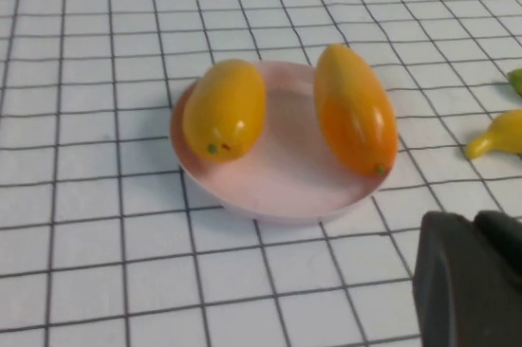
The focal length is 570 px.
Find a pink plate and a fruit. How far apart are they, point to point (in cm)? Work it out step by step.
Pink plate: at (289, 181), depth: about 44.8 cm
Fruit: at (357, 119), depth: about 42.8 cm
Offset across the image: about 6.8 cm
Depth offset = 44.8 - 42.8 = 2.0 cm
Distance = sqrt(offset across the image^2 + depth offset^2) = sqrt(6.8^2 + 2.0^2) = 7.1 cm
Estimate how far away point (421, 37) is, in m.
0.604
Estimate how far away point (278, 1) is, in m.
0.644
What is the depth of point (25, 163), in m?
0.451
